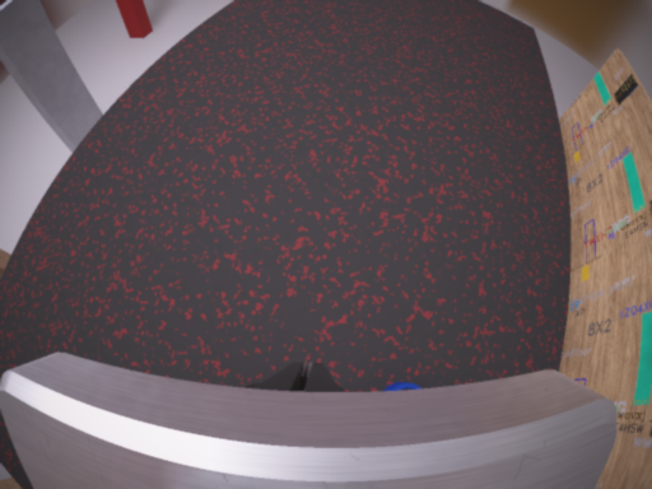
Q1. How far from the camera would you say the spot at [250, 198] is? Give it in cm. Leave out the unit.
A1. 31.0

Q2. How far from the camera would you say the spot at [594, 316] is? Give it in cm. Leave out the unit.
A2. 46.1

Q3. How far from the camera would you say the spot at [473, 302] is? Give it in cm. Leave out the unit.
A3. 28.5

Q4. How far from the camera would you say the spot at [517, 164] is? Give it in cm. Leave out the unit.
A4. 36.0

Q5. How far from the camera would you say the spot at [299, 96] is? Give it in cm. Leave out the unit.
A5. 37.1

